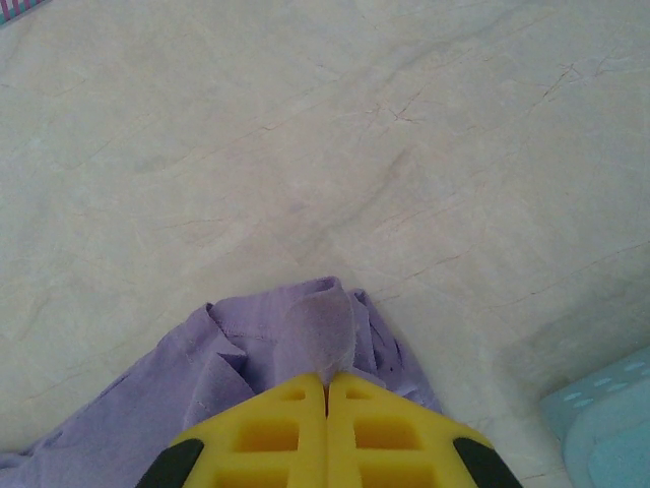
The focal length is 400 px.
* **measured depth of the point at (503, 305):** 21.5 cm.
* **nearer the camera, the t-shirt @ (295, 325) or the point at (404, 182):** The t-shirt @ (295, 325).
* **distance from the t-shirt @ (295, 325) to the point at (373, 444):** 3.8 cm.
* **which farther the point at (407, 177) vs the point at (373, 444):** The point at (407, 177).
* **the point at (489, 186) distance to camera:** 22.6 cm.
